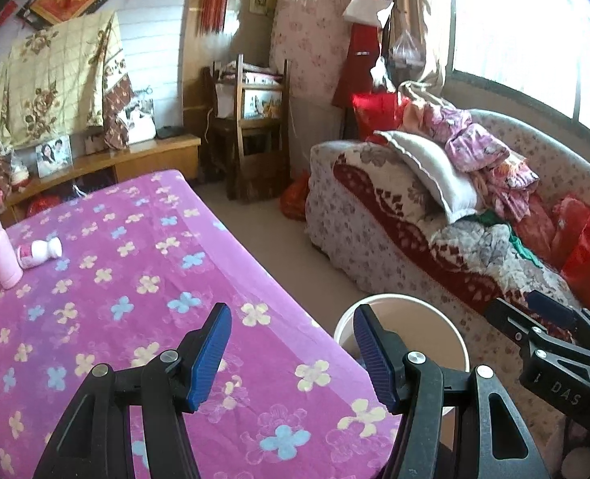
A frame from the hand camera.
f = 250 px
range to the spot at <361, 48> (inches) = 44.2
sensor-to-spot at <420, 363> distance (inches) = 2.7
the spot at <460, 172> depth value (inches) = 26.8
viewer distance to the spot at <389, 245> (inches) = 29.6
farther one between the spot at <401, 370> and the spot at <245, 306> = spot at <245, 306>
